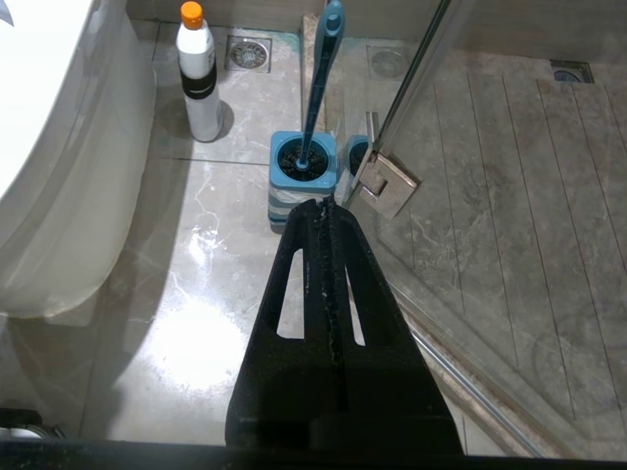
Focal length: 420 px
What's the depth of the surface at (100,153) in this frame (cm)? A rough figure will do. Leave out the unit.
57
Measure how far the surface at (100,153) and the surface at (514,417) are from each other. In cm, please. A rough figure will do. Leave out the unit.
72
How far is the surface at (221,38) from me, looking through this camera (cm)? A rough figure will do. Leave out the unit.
92
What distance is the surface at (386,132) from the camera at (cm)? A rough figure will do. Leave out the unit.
43
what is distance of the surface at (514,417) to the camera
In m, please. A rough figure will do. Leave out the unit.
0.65
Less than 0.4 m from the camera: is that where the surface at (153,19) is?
no
